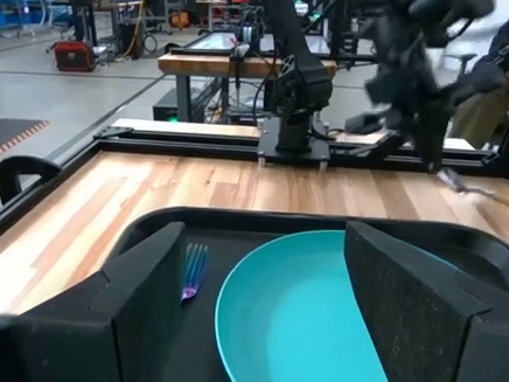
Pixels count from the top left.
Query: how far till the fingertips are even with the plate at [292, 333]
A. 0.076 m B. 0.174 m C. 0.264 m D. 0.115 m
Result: B
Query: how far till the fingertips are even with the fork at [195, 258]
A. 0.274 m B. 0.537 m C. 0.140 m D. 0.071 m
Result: A
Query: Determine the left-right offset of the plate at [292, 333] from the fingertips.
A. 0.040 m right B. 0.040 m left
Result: A
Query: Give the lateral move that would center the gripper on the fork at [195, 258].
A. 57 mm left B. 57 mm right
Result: A
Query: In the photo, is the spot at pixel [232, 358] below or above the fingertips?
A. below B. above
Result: A
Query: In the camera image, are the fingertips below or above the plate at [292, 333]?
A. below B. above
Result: B
